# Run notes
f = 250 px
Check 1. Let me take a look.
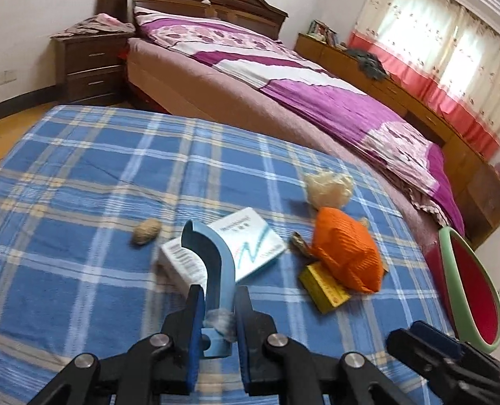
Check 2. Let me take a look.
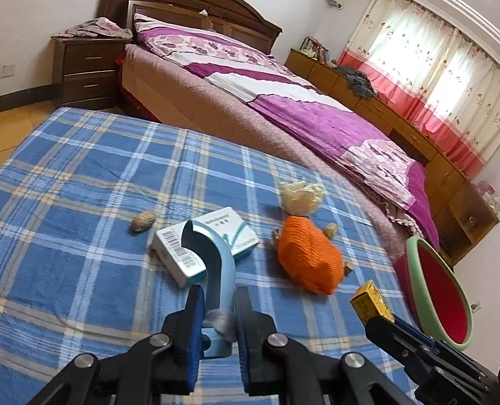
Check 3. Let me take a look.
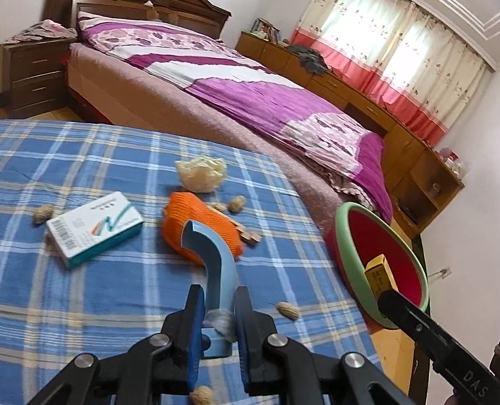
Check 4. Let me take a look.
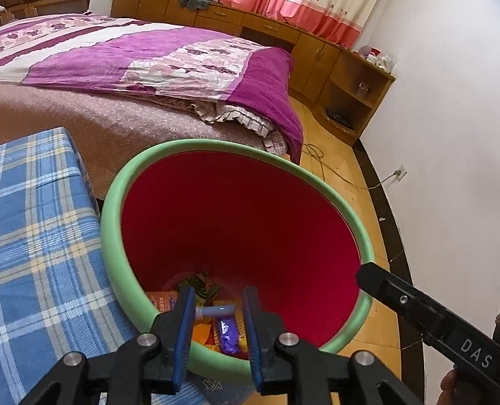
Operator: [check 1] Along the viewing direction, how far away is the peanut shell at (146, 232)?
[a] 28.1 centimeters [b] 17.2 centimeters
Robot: b
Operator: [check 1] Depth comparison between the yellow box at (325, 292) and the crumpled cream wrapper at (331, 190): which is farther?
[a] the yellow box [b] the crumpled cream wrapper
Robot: b
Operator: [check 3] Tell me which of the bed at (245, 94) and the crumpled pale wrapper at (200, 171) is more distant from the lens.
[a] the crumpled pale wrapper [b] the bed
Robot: b
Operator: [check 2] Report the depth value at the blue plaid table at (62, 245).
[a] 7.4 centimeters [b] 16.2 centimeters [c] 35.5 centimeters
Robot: b
